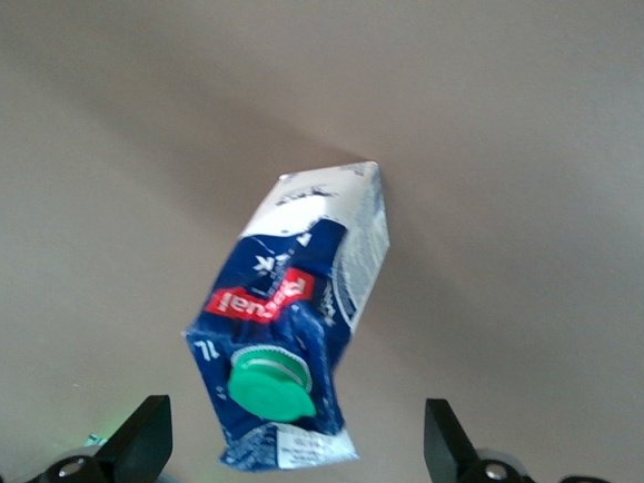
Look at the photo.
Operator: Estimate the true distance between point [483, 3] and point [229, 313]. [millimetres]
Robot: 229 millimetres
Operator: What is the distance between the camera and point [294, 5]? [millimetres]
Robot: 275 millimetres
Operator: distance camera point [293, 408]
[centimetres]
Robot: 16.3 centimetres
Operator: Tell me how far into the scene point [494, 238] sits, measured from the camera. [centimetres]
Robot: 32.1 centimetres
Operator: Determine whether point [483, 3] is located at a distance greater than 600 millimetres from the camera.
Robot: No
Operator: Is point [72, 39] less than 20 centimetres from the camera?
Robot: No
